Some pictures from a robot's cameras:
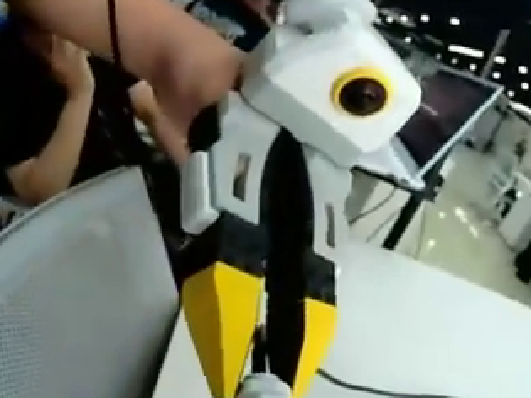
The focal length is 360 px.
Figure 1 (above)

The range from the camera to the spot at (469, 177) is 489 centimeters.
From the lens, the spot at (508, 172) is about 391 centimeters away.
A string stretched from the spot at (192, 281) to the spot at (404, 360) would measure 41 centimeters.
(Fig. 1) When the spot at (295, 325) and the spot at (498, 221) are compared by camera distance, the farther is the spot at (498, 221).
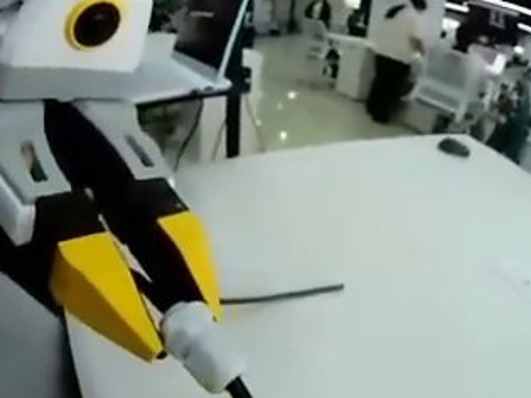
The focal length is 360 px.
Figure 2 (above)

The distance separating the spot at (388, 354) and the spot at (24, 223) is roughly 35 centimeters.
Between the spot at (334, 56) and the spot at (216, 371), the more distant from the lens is the spot at (334, 56).
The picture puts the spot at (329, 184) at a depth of 64 centimeters.
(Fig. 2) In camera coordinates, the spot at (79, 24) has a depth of 12 centimeters.
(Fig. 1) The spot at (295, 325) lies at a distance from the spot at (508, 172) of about 495 centimeters.
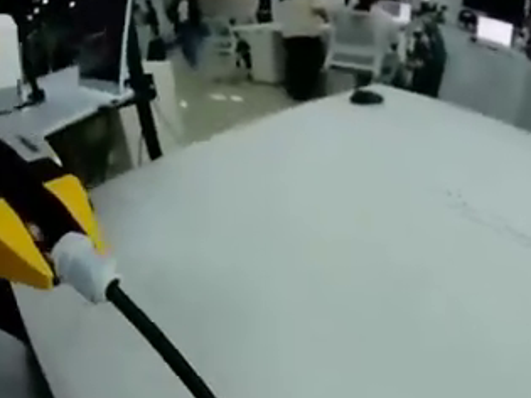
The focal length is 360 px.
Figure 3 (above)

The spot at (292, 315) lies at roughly 35 centimeters from the camera.
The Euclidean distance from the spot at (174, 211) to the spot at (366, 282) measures 30 centimeters.
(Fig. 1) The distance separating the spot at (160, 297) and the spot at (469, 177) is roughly 560 centimeters.
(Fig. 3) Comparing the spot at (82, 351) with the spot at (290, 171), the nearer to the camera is the spot at (82, 351).
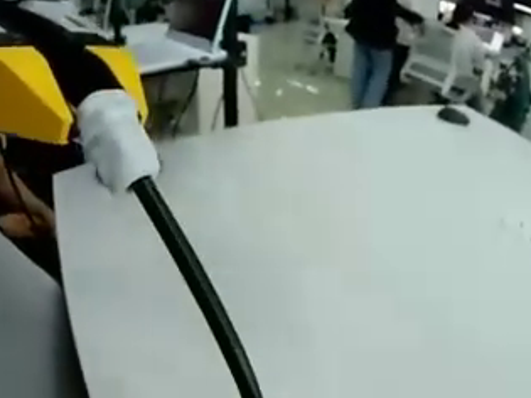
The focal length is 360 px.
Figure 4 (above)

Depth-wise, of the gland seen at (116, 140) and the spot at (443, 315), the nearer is the gland seen at (116, 140).
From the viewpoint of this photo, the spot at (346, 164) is 58 centimeters away.
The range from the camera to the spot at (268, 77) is 414 centimeters.
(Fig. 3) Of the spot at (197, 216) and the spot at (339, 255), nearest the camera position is the spot at (339, 255).
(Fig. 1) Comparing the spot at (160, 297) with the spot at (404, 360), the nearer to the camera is the spot at (160, 297).
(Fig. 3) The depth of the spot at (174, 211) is 53 centimeters.
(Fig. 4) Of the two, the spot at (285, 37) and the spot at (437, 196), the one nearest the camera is the spot at (437, 196).
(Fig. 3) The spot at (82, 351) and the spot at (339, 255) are 31 centimeters apart.
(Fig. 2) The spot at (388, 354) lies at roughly 33 centimeters from the camera.
